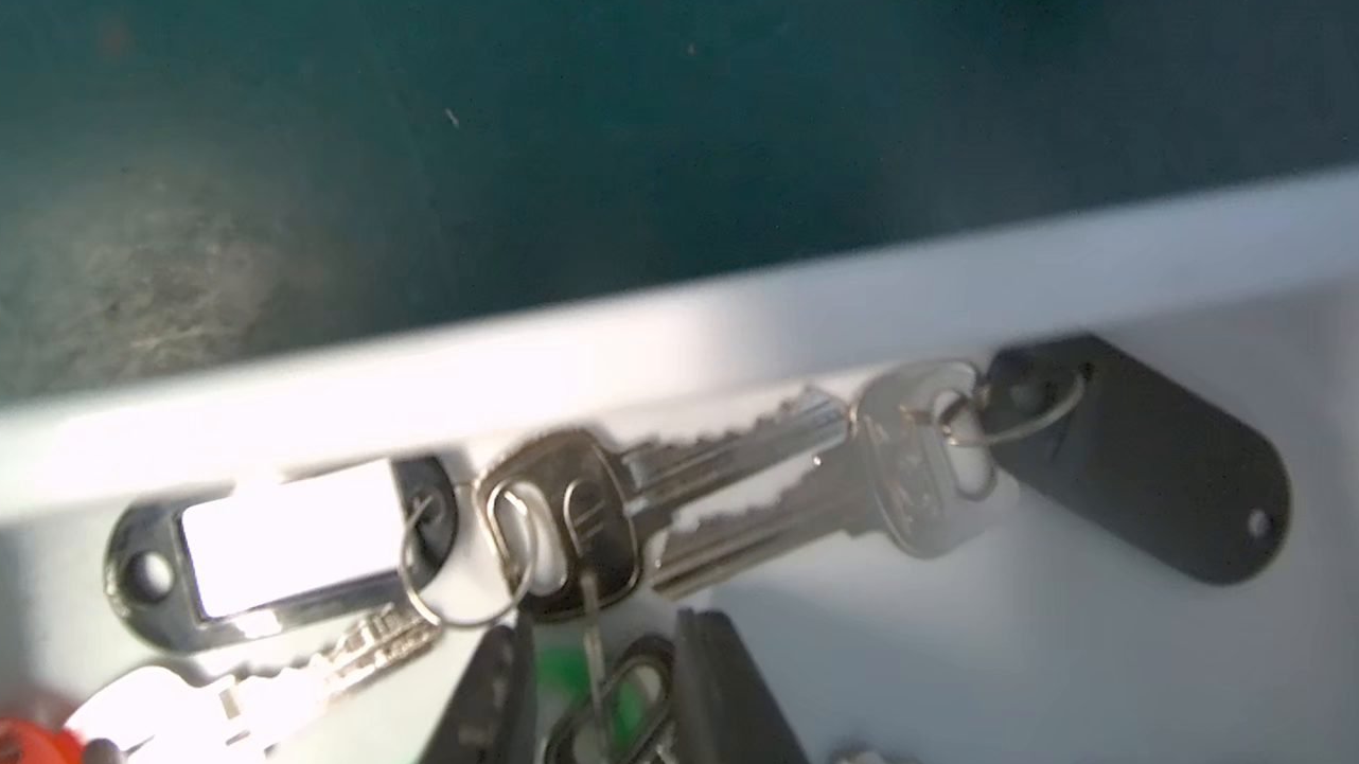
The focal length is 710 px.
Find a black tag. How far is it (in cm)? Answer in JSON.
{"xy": [1149, 458], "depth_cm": 10.6}
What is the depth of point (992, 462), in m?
0.107
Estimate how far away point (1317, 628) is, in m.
0.108
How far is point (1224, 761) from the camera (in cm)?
10.7
